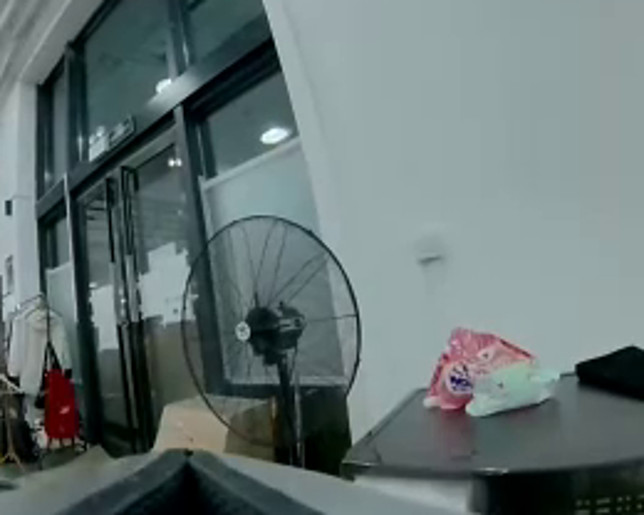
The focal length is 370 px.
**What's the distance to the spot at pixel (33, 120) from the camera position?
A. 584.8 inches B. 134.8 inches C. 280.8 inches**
B

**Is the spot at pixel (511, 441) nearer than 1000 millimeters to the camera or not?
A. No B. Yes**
B

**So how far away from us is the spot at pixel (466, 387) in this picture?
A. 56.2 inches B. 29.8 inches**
B

